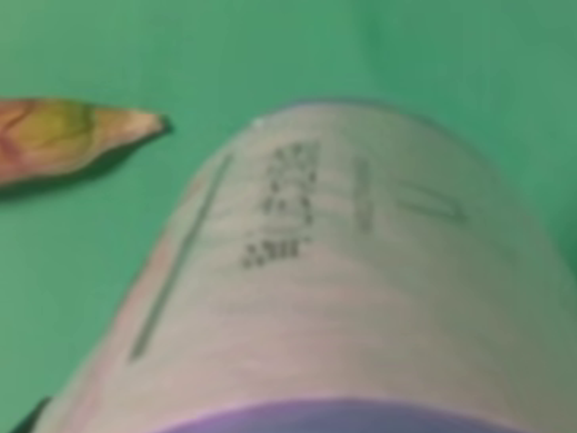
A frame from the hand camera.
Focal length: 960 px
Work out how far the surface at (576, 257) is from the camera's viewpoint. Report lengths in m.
0.311

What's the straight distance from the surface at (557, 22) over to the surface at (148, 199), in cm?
14.5

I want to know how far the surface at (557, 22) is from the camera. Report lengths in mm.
297

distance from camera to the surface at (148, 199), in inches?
12.9

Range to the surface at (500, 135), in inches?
12.1

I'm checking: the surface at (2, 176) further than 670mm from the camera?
No.

